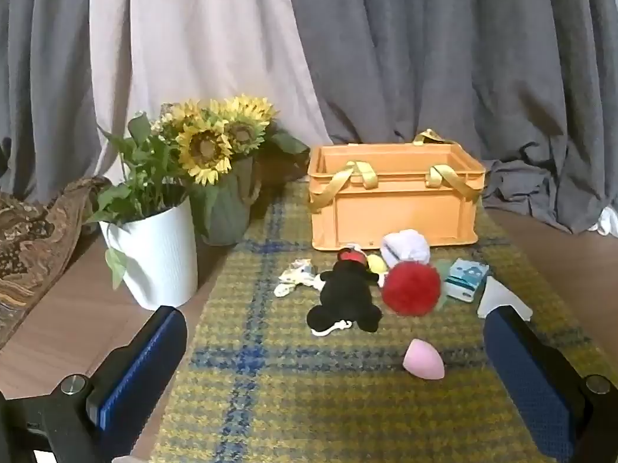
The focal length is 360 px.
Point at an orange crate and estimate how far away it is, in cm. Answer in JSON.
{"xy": [396, 197], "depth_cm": 57.2}
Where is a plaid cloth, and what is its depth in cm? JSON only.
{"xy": [316, 423], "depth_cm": 30.2}
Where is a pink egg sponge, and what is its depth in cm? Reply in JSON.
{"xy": [423, 360], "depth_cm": 34.6}
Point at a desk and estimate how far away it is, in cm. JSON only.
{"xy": [63, 324], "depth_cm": 42.1}
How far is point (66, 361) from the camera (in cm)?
35.4
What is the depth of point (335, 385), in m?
0.349
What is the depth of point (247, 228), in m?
0.693
